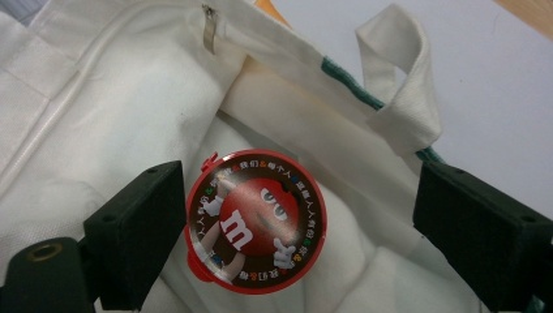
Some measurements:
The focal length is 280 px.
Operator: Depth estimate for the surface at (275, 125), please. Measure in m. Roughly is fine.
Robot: It's about 0.19 metres away.
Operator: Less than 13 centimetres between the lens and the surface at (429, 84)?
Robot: Yes
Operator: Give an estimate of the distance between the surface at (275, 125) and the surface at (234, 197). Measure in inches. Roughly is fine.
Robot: That's roughly 3 inches.
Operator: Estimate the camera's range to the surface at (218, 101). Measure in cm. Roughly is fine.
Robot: Around 19 centimetres.
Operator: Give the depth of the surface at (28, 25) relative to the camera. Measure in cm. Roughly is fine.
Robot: Maybe 14 centimetres.
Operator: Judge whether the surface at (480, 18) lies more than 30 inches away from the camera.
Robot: No
